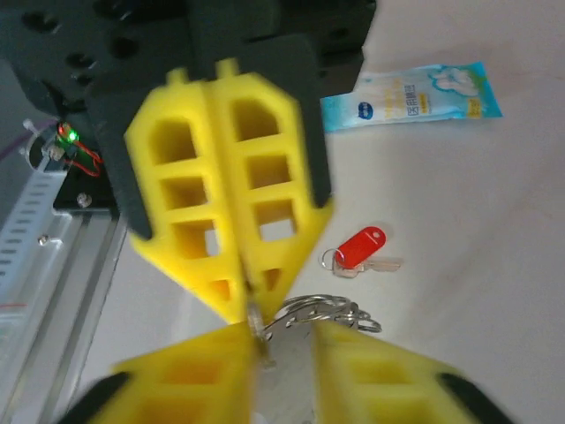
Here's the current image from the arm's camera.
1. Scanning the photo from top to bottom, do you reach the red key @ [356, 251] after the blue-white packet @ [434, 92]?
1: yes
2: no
1
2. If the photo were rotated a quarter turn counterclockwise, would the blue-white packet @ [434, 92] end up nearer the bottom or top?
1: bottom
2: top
2
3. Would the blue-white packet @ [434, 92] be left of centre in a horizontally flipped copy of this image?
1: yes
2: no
1
